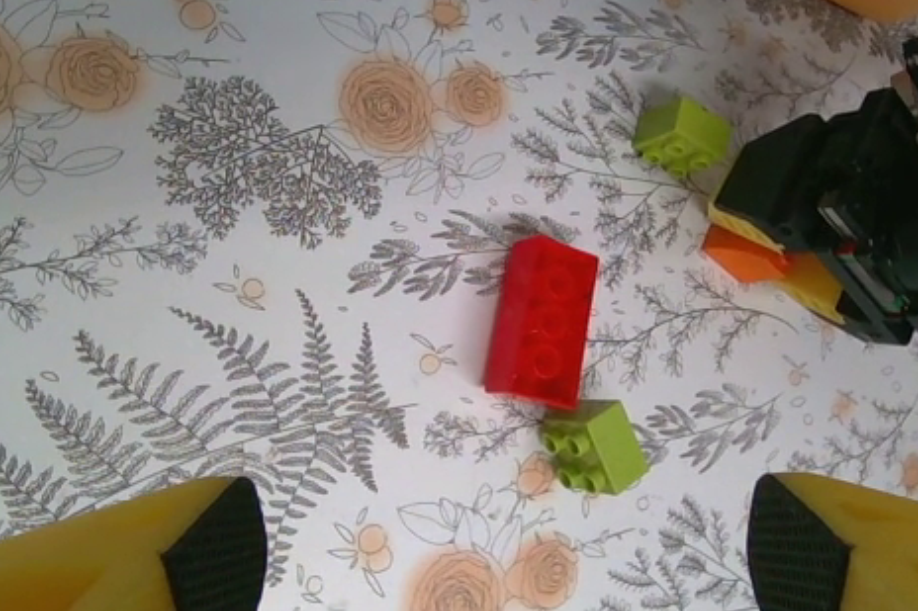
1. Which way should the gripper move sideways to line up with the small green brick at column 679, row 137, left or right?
right
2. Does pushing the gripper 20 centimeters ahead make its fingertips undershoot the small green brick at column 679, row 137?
yes
